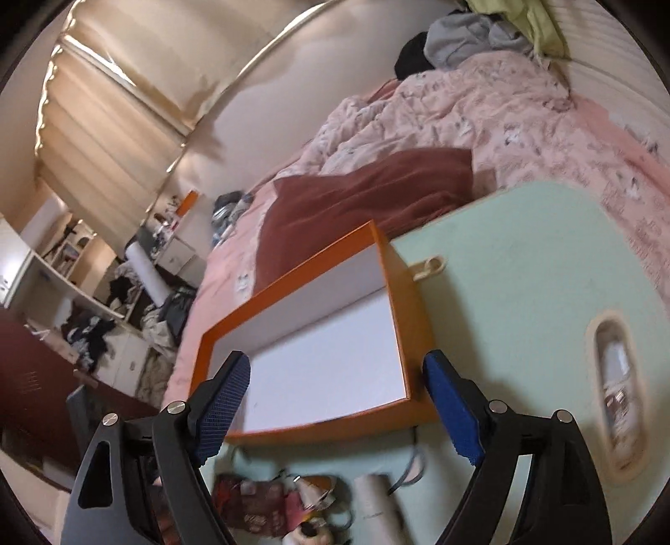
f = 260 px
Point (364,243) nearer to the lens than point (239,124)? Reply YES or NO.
YES

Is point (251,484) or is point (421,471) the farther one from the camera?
point (251,484)

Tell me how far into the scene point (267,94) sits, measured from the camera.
around 102.2 centimetres

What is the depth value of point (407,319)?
around 14.1 centimetres

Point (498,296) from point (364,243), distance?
around 10.6 centimetres

